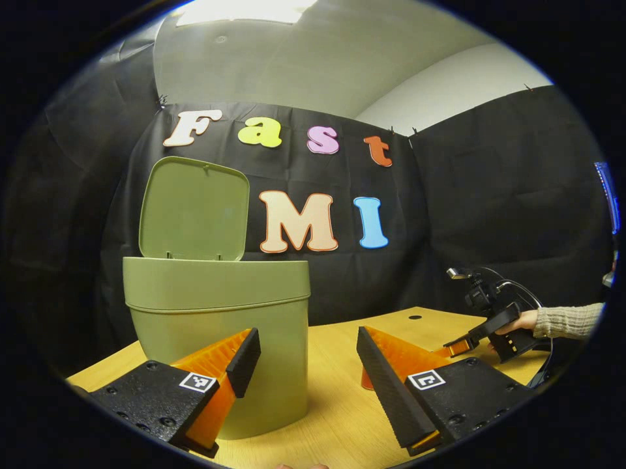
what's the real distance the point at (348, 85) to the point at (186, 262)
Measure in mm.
2179 millimeters

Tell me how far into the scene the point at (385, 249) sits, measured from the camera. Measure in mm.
942 millimeters

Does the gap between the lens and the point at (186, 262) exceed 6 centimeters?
Yep

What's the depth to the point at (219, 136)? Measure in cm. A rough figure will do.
80 centimeters

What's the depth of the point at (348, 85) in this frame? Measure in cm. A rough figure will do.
146 centimeters

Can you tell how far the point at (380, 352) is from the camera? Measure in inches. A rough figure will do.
4 inches

